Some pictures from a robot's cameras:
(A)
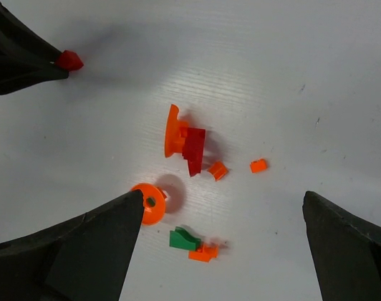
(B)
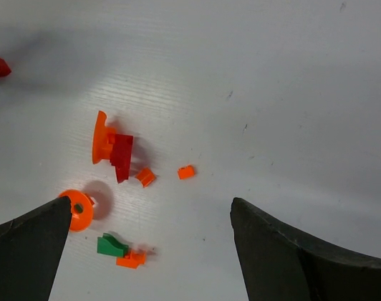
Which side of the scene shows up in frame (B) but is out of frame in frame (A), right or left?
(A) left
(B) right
(B) right
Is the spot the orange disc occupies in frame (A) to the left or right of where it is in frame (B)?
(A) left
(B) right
(B) right
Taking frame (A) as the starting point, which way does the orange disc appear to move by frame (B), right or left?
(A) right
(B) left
(B) left
